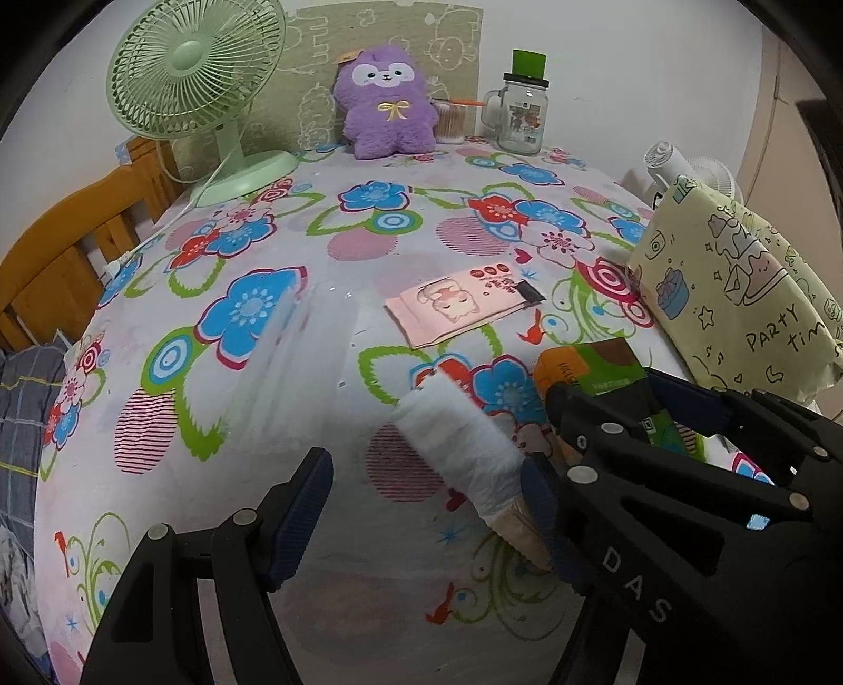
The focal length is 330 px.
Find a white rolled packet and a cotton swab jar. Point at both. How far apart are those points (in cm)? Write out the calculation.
White rolled packet: pixel (464, 443), depth ≈ 11.2 cm
Cotton swab jar: pixel (451, 124), depth ≈ 41.3 cm
Gap across the image ≈ 41.9 cm
Depth gap = 41.3 − 11.2 = 30.1 cm
Straight-line distance = √(gap across the image² + depth gap²) = √(41.9² + 30.1²) = 51.6 cm
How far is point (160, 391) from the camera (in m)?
0.146
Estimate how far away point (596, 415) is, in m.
0.098
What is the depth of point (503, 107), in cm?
37.1
